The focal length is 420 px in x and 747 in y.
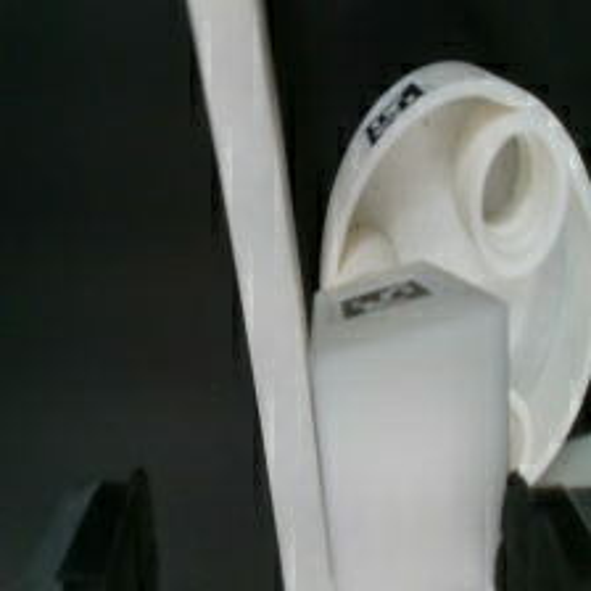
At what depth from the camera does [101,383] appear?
0.20 meters

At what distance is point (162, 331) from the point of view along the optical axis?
0.619ft

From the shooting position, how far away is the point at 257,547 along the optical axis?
0.706ft

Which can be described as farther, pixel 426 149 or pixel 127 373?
pixel 127 373

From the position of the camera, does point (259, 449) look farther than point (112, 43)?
Yes

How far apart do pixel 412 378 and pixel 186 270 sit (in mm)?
129

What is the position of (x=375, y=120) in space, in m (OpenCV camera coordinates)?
(0.029, -0.036, 0.157)

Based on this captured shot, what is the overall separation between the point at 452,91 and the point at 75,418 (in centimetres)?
18.3

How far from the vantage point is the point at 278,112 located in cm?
15.7

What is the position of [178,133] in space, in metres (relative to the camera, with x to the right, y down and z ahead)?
(-0.049, -0.036, 0.169)

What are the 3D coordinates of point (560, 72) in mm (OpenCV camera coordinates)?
(102, -48, 163)

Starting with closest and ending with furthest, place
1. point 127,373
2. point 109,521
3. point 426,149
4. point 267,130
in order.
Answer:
1. point 109,521
2. point 267,130
3. point 426,149
4. point 127,373

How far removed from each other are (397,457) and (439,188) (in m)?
0.10

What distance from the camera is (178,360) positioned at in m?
0.19

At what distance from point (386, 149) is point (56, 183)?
13.4 cm

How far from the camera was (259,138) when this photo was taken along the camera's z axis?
0.456 feet

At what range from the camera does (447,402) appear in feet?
0.25

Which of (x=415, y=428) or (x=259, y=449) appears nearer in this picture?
(x=415, y=428)

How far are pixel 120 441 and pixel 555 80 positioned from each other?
21.0 centimetres

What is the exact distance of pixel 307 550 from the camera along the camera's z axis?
0.581 feet

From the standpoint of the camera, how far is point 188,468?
20.5 centimetres

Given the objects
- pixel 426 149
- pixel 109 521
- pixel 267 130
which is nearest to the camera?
pixel 109 521
